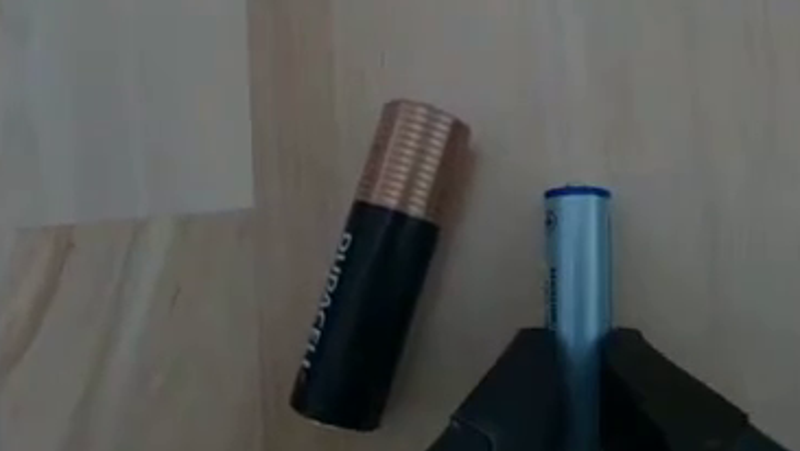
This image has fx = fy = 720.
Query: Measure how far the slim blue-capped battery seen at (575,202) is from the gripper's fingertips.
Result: 1.0 inches.
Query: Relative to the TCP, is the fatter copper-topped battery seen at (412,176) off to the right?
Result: No.
